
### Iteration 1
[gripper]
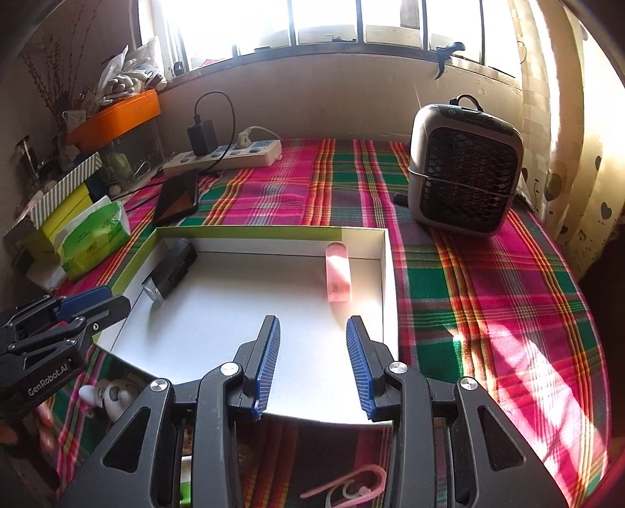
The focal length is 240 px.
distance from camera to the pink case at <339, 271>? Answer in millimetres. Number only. 179
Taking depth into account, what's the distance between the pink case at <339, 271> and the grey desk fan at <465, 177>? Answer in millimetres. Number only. 150
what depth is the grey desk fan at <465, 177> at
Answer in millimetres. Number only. 182
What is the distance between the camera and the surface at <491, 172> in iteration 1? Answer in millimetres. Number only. 165
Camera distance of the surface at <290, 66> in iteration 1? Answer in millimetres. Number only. 385

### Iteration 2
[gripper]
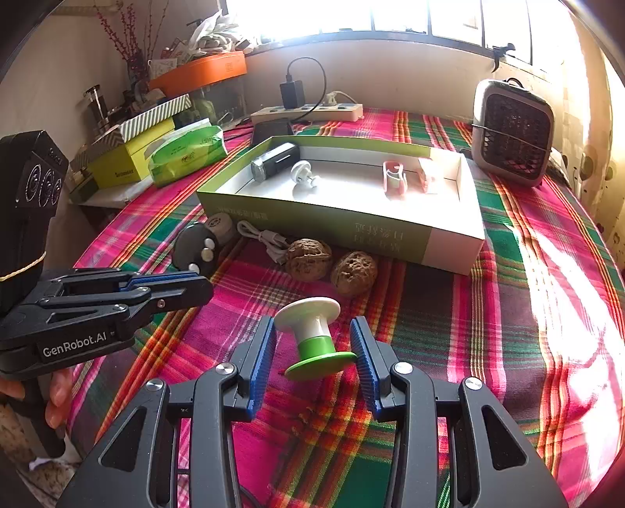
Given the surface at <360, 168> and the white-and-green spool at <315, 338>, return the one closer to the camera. white-and-green spool at <315, 338>
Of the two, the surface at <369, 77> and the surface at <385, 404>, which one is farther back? surface at <369, 77>
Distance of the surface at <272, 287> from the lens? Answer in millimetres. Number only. 166
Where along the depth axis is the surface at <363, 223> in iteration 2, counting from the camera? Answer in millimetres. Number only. 155
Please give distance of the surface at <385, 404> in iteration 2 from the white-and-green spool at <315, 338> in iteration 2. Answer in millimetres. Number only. 44
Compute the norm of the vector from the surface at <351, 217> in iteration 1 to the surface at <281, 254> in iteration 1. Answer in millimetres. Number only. 95
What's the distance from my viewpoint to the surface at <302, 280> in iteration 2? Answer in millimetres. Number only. 156
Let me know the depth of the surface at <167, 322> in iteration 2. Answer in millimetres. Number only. 155
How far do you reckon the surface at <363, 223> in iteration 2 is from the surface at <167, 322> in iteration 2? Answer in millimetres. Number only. 159
